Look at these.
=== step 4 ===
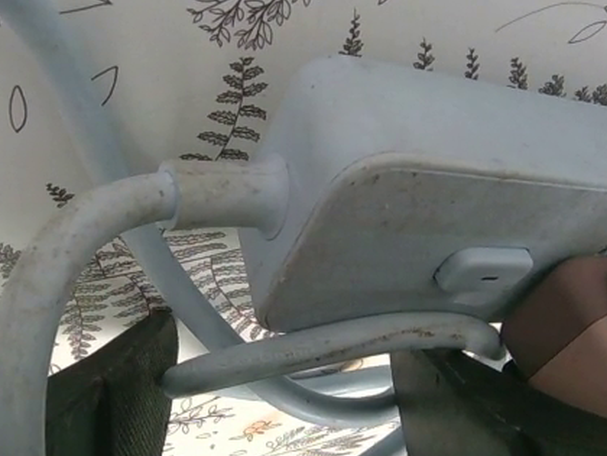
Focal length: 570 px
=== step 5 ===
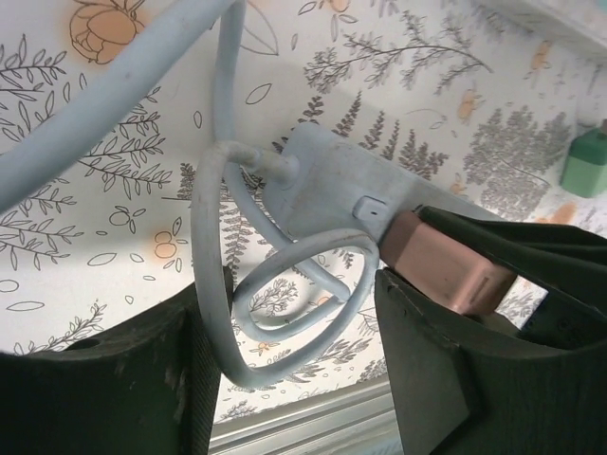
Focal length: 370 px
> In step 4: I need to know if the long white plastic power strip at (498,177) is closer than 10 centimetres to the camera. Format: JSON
{"estimate": true}
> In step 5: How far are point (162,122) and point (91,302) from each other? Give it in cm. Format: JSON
{"estimate_cm": 8.1}
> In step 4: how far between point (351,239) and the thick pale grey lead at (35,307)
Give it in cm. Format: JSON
{"estimate_cm": 4.4}
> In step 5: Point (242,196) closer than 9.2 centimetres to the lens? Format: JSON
{"estimate": false}
